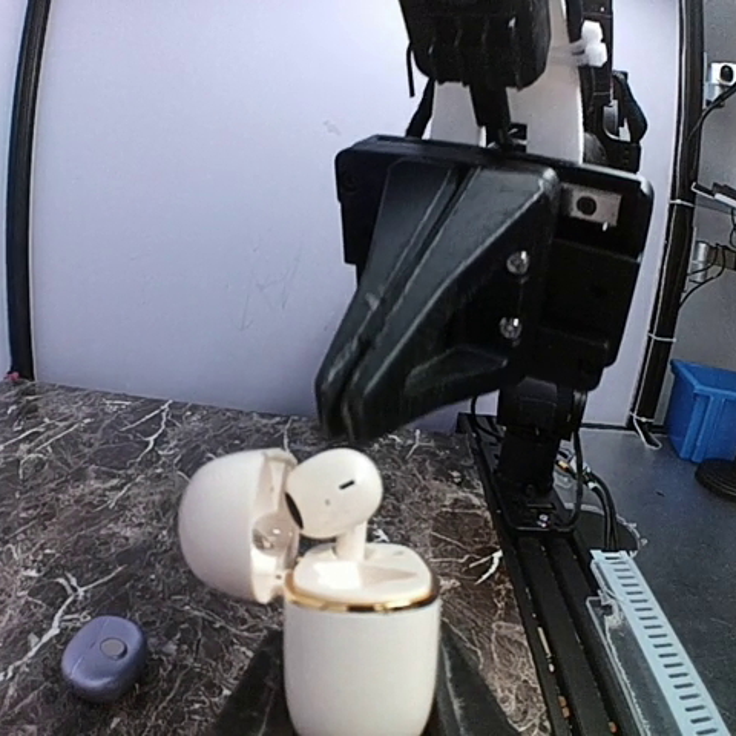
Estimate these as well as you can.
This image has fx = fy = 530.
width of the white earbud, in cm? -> About 1.5 cm
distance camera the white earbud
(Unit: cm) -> About 8.4 cm
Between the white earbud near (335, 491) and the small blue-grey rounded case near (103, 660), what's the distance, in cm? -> About 26.3 cm
